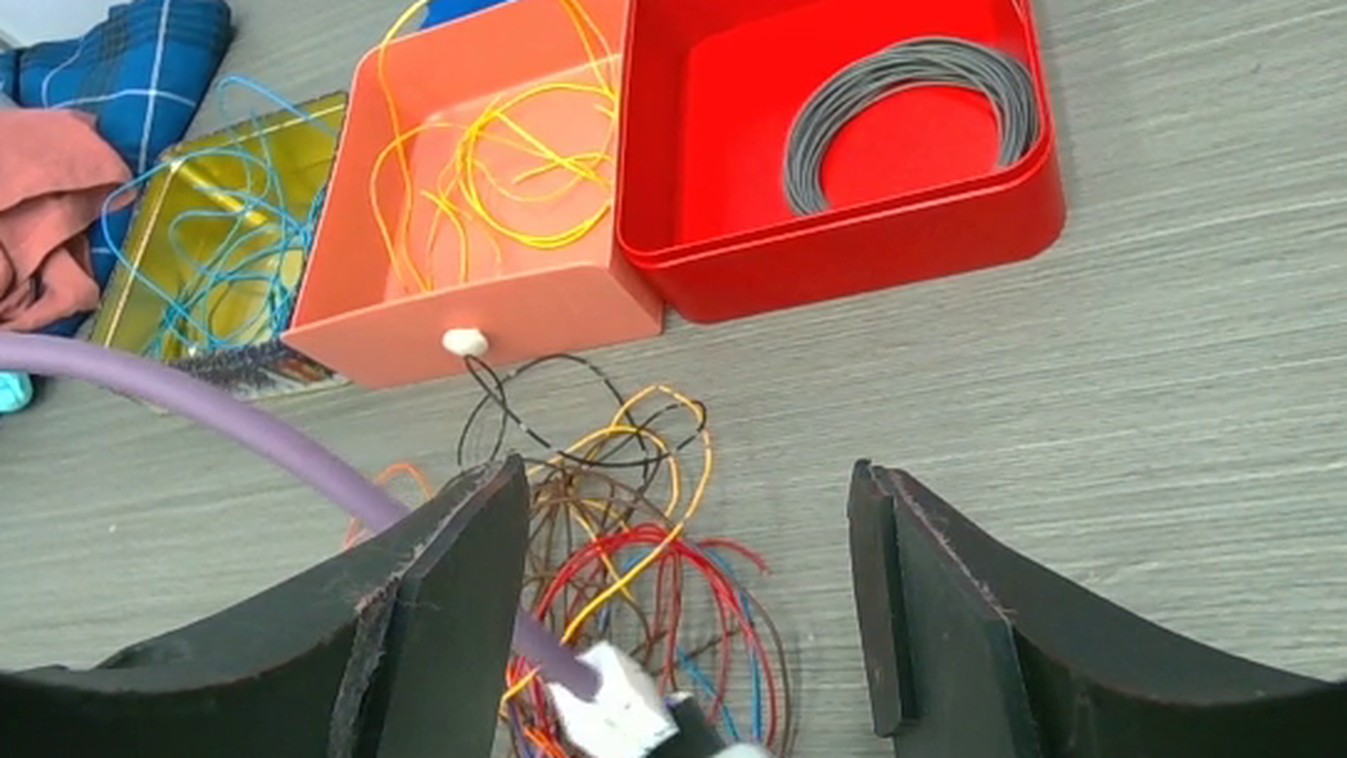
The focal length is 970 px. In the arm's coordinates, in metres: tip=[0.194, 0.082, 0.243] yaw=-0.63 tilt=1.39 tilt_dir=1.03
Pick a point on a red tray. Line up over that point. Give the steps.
Red tray: pixel (744, 21)
Going straight down, the gripper lands at: (983, 719)
Error right in the image ≈ -0.080 m
Error up in the image ≈ 0.364 m
Image right, in the arm's axes = (cos(yaw), sin(yaw)) = (cos(-0.63), sin(-0.63)) = (0.808, -0.589)
Image up, in the arm's axes = (-sin(yaw), cos(yaw)) = (0.589, 0.808)
Move = error right × image right + error up × image up = -0.080 × (0.808, -0.589) + 0.364 × (0.589, 0.808) = (0.150, 0.341) m
Target = tip + move = (0.194, 0.082) + (0.150, 0.341) = (0.344, 0.423) m
Distance to move = √(0.150² + 0.341²) = 0.373 m
Lined up before the move (within 0.02 m)? 0.373 ≥ 0.02, so no
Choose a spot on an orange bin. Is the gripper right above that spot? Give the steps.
Orange bin: pixel (409, 266)
Going straight down, the gripper lands at: (983, 719)
Error right in the image ≈ -0.289 m
Error up in the image ≈ 0.263 m
Image right, in the arm's axes = (cos(yaw), sin(yaw)) = (cos(-0.63), sin(-0.63)) = (0.808, -0.589)
Image up, in the arm's axes = (-sin(yaw), cos(yaw)) = (0.589, 0.808)
Move = error right × image right + error up × image up = -0.289 × (0.808, -0.589) + 0.263 × (0.589, 0.808) = (-0.079, 0.383) m
Target = tip + move = (0.194, 0.082) + (-0.079, 0.383) = (0.115, 0.465) m
Distance to move = √((-0.079)² + 0.383²) = 0.391 m
Lined up (within 0.02 m)? 0.391 ≥ 0.02, so no
